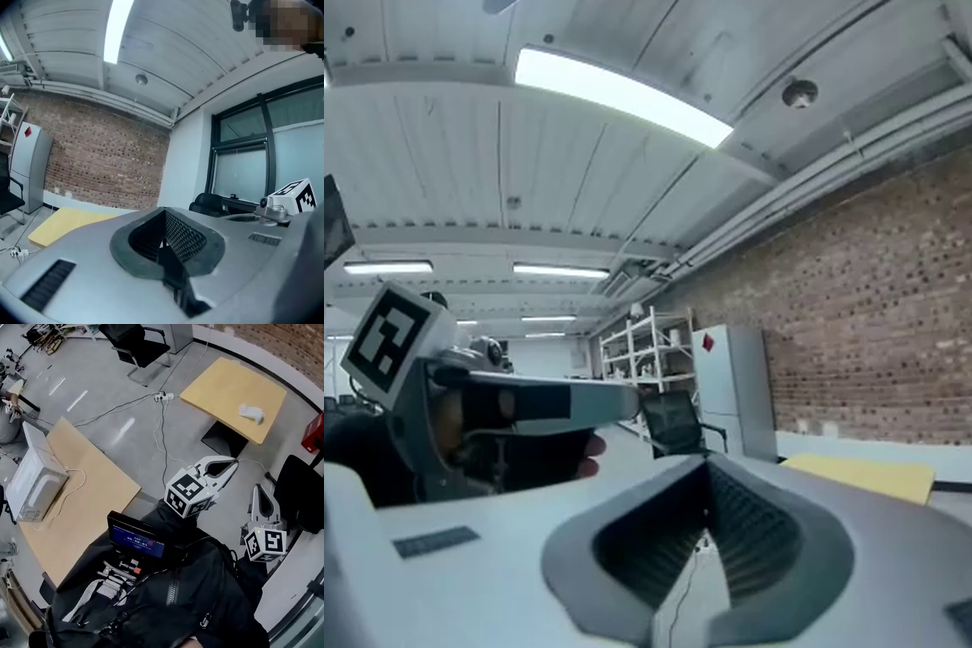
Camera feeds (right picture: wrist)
Q: Quick check: how far is the spot at pixel (512, 121) from the table at (862, 478) (meters)?
A: 2.62 metres
Q: Looking at this photo, what's the depth of the table at (862, 478) (meters)?
A: 0.61 metres
Q: Which object, the spot at pixel (608, 185) or the spot at pixel (929, 345), has more distance to the camera?
A: The spot at pixel (608, 185)
Q: Which lies at a shorter distance from the camera: the spot at pixel (878, 226) or the spot at pixel (791, 445)?
A: The spot at pixel (878, 226)
Q: For this image, determine the depth of the spot at pixel (590, 221). Use meters.
A: 2.81 metres
Q: Of the spot at pixel (512, 121) and the spot at pixel (823, 294), is the latter farther from the camera?
A: Yes
Q: Roughly how far is the spot at pixel (823, 294) from the spot at pixel (878, 226) in the actual scene (meters)?
A: 0.72 metres
